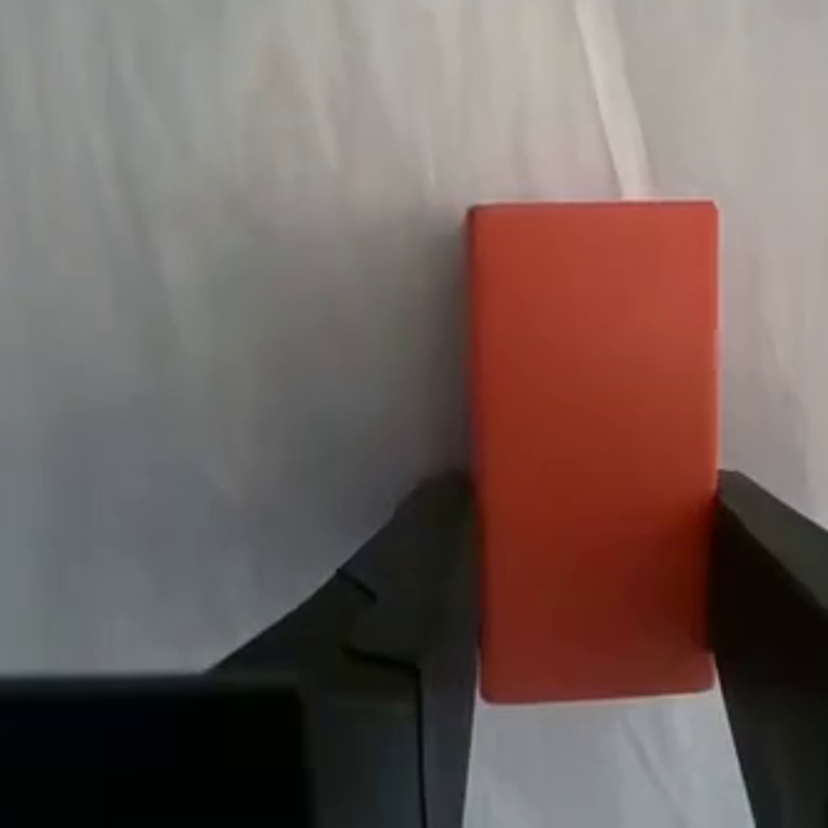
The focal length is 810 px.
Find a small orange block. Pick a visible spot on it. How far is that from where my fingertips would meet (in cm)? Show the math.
Where the fingertips would meet: pixel (579, 517), depth ≈ 10.9 cm
Small orange block: pixel (592, 275), depth ≈ 8.8 cm
Forward = object depth − fingertip depth = 8.8 − 10.9 = -2.1 cm
Right of the fingertips ≈ -0.1 cm
Down from the fingertips ≈ -3.0 cm
Straight-line distance = √(forward² + right² + down²) = √((-2.1)² + (-0.1)² + (-3.0)²) = 3.7 cm
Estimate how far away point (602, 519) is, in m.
0.091
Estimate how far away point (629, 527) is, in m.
0.091
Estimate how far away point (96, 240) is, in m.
0.100
